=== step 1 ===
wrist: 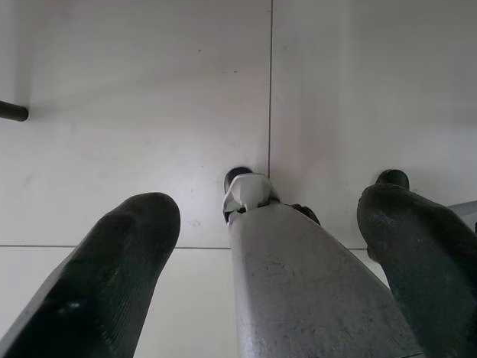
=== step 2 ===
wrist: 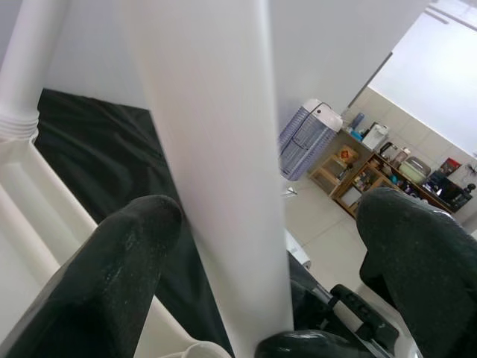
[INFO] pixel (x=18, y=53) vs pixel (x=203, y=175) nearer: pixel (x=203, y=175)
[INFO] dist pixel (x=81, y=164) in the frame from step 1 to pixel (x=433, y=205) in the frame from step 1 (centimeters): 66.2
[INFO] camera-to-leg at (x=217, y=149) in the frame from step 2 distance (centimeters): 7.9
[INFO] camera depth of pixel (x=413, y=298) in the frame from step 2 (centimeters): 7.4
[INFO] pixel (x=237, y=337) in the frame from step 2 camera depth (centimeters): 11.6
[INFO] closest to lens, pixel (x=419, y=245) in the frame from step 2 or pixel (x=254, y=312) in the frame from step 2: pixel (x=419, y=245) in the frame from step 2
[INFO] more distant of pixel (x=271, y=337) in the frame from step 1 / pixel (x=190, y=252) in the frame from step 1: pixel (x=190, y=252) in the frame from step 1
